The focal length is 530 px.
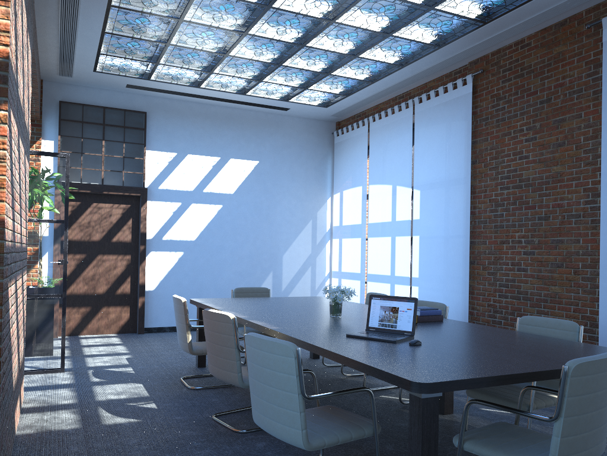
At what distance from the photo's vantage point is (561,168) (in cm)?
572

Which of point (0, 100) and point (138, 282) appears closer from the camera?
point (0, 100)

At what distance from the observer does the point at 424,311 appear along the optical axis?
4.56 m

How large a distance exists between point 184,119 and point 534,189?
231 inches

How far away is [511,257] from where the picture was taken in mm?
6327

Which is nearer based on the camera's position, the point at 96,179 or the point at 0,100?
the point at 0,100

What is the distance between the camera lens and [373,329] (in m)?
4.04

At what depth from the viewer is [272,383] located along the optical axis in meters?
2.85

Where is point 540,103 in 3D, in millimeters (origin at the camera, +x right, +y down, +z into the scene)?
(2706, -1661, 5987)

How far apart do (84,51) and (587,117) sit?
6157mm

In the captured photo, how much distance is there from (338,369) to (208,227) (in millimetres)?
4052

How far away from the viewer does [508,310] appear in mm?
6341

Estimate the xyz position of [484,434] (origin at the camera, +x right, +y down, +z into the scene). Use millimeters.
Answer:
(1003, 1024, 2908)

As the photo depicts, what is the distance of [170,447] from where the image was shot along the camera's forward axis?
3706 mm

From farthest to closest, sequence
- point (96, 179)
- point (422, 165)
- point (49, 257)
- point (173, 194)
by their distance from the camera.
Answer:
1. point (173, 194)
2. point (96, 179)
3. point (422, 165)
4. point (49, 257)

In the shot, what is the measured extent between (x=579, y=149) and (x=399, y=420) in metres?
3.44

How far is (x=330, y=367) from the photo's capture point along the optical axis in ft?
21.1

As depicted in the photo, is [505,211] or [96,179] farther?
[96,179]

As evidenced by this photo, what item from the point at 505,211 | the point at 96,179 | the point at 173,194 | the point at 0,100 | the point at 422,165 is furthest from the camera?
the point at 173,194

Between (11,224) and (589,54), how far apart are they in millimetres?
5571

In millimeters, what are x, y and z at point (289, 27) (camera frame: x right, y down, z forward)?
(-162, -2578, 6109)

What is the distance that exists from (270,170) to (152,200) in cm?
225

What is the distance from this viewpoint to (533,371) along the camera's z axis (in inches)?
104
